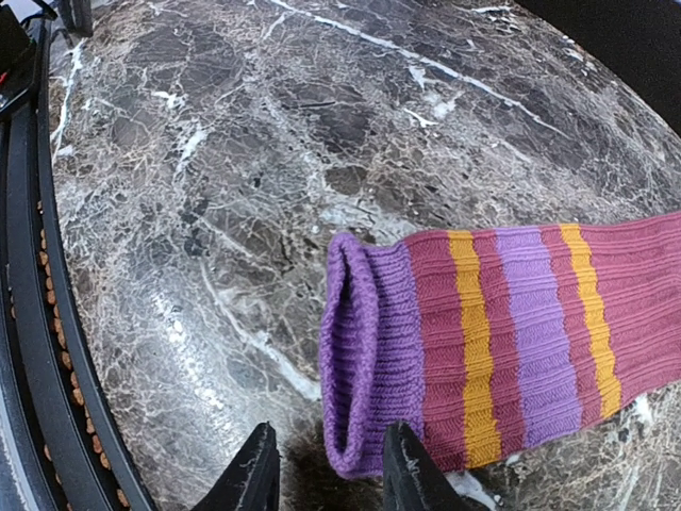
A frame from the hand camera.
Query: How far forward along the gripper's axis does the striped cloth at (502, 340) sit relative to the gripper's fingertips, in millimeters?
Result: 25
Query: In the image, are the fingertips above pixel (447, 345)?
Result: no
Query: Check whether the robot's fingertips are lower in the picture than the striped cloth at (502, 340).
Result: yes
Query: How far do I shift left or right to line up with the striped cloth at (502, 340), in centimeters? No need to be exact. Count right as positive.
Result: +6
